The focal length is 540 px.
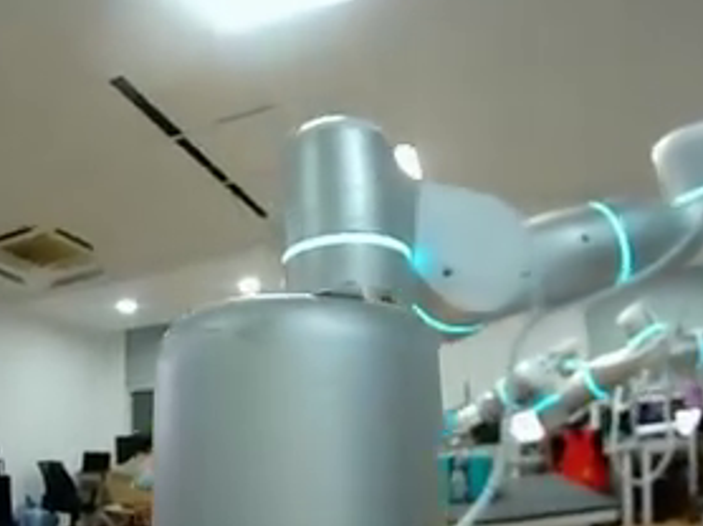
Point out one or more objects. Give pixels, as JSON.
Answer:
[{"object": "probe", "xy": [297, 514]}]

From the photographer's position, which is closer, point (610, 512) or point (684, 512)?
point (610, 512)

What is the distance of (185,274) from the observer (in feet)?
14.970

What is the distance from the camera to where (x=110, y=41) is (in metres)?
2.033

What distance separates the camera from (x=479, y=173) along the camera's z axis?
3.447 metres

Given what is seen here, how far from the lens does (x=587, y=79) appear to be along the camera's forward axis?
2529mm

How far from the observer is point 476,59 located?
7.933 feet

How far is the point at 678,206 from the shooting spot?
556 millimetres

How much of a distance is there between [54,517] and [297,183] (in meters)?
5.503

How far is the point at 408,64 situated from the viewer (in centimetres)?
243.8

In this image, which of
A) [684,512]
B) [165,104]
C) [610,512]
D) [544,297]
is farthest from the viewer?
[684,512]

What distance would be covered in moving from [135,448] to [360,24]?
5.101 meters

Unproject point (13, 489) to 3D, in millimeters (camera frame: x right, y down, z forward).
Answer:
(-3314, 2157, 4159)

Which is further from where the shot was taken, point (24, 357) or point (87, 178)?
point (24, 357)

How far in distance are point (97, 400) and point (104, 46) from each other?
15.189 feet

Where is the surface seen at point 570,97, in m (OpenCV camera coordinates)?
(1.200, -0.929, 2.679)

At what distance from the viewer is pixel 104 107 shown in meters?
2.452

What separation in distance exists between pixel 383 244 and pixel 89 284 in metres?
4.817
